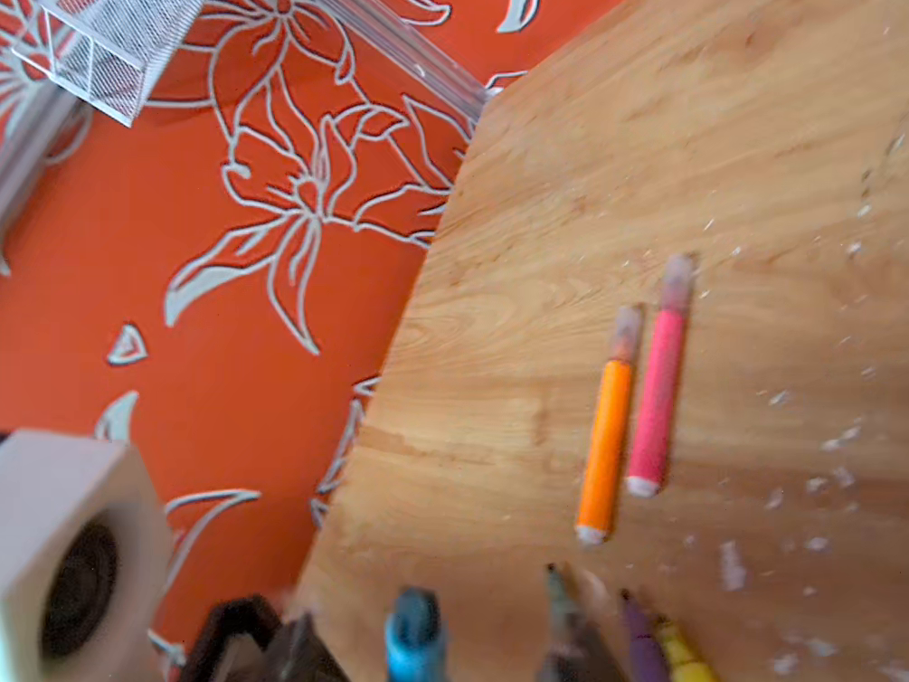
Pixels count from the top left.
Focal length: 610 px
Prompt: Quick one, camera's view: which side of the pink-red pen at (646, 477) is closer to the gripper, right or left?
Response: Left

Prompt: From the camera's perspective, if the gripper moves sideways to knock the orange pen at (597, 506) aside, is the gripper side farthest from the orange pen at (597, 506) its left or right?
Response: Left

